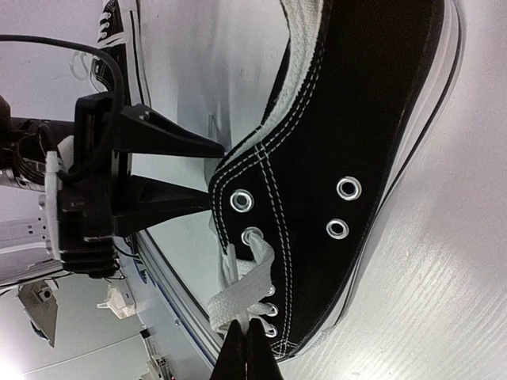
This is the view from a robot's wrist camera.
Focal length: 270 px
1. distance camera the spot at pixel (370, 93)
I need it in centimetres.
7.3 centimetres
2. Can you tell me whether the spot at pixel (420, 59) or the spot at pixel (423, 271) is closer to the camera?
the spot at pixel (420, 59)
3. The spot at pixel (68, 356) is how far from the camera? I need it in centimetres.
127.0 centimetres
4. Depth reading at the spot at pixel (246, 122)? I need it in centimetres.
17.7 centimetres
5. Estimate depth: the shoe at (356, 119). I need it in centimetres.
7.8 centimetres
6. how far apart the shoe at (356, 119) and the spot at pixel (374, 42)
I need it in centimetres.
2.5 centimetres
7. Can you measure the spot at pixel (68, 356) to the spot at pixel (346, 23)? I need it in centimetres.
202.8 centimetres
